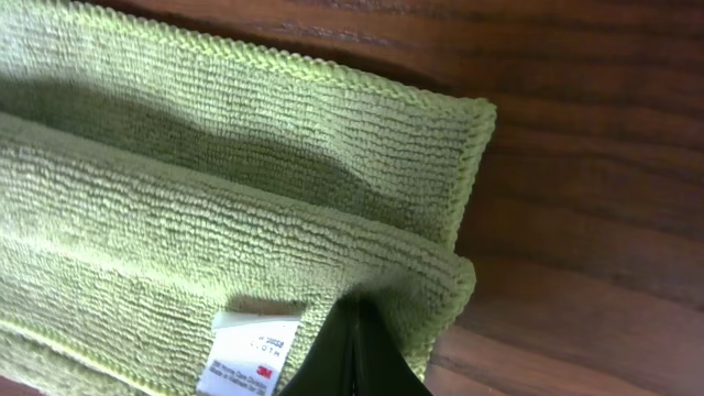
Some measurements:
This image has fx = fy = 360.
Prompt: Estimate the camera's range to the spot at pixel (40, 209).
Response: Approximately 10.0 cm.

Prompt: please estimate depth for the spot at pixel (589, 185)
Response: Approximately 7.8 cm.

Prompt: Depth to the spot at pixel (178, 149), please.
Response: Approximately 9.8 cm.

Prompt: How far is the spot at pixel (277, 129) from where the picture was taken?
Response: Approximately 9.0 cm.

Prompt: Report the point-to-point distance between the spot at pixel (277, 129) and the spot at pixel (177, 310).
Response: Approximately 6.5 cm.

